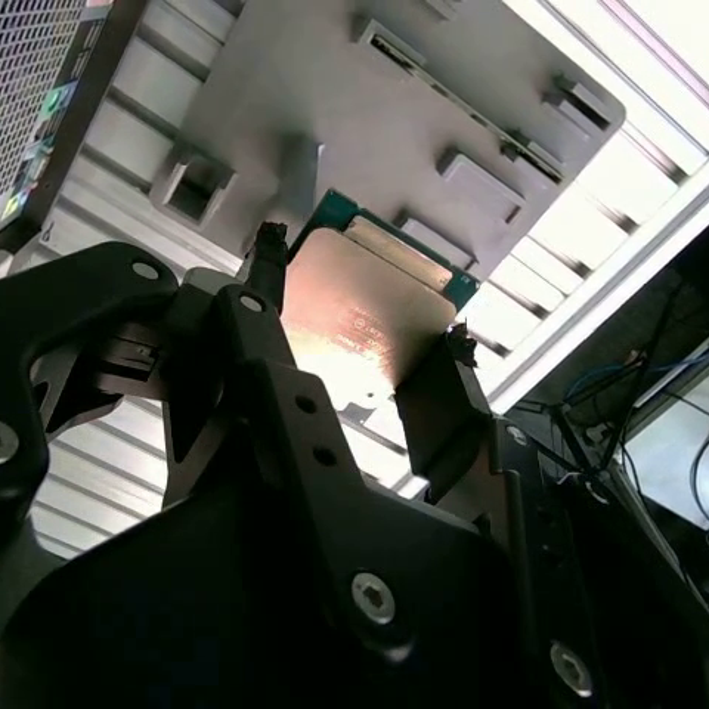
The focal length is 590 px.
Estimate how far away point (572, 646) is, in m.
0.070
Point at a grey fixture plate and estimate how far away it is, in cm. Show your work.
Position in the image: (294, 73)
Edge pixels: (189, 109), (599, 149)
Span in the image = √((599 − 189)² + (149 − 109)²) = 412 px
Physical span ≈ 24.7 cm
Depth = focal length × physical span ÷ span in the image = 590 × 24.7 ÷ 412 = 35.4 cm
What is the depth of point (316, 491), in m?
0.072
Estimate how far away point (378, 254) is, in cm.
14.0
